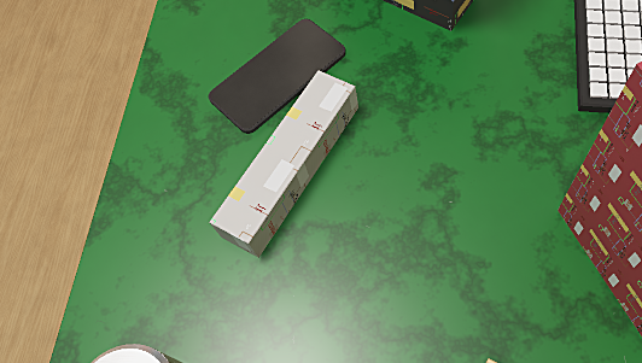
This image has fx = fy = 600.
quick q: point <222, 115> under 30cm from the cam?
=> no
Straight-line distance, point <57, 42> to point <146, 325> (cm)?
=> 146.8
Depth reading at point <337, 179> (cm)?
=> 59.2
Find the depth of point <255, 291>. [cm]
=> 55.2
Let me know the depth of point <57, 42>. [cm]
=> 179.0
